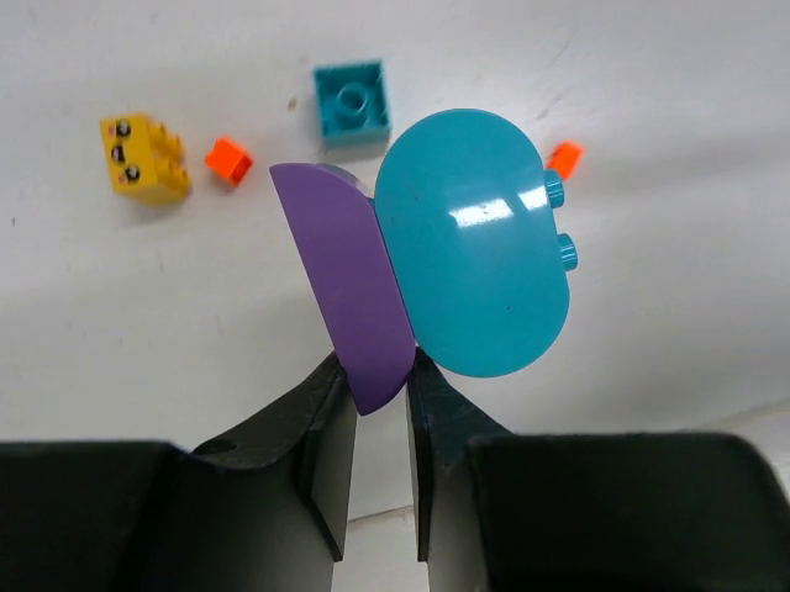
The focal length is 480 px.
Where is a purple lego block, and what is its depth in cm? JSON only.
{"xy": [333, 222], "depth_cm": 10.5}
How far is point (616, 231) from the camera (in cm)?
24.4
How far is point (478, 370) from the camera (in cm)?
11.6
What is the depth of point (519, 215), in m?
0.107
